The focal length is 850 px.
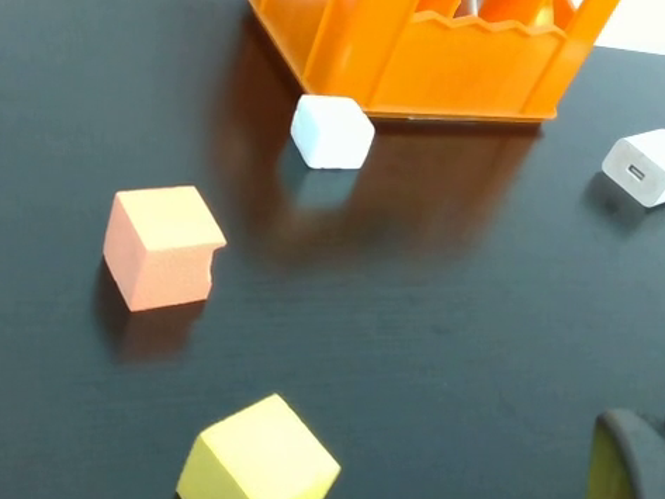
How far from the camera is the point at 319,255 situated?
437 millimetres

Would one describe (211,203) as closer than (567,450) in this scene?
No

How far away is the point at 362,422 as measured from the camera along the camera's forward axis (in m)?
0.362

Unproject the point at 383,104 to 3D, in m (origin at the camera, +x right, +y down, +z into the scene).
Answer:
(0.033, -0.095, 0.558)

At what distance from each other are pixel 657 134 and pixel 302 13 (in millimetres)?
272

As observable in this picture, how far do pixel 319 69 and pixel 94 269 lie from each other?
0.226 m

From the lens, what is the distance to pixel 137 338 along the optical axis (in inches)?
13.97

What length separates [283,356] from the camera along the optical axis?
37.6 cm

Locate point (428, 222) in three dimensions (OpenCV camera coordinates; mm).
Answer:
(56, -16, 494)

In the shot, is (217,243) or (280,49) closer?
(217,243)

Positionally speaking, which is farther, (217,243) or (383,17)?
(383,17)

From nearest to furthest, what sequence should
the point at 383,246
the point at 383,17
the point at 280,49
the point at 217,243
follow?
1. the point at 217,243
2. the point at 383,246
3. the point at 383,17
4. the point at 280,49

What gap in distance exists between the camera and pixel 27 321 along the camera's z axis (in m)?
0.343

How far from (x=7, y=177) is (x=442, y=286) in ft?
0.734

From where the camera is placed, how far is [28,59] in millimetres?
479

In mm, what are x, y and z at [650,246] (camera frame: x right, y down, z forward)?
(207, -2, 559)

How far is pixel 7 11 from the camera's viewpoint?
19.95 inches

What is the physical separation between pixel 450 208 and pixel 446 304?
9.0cm

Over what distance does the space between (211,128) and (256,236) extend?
0.092m

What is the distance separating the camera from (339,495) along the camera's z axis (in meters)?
0.331

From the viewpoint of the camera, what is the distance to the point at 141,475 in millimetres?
308

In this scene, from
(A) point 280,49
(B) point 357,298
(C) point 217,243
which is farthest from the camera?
(A) point 280,49

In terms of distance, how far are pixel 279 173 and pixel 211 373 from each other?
0.520 feet
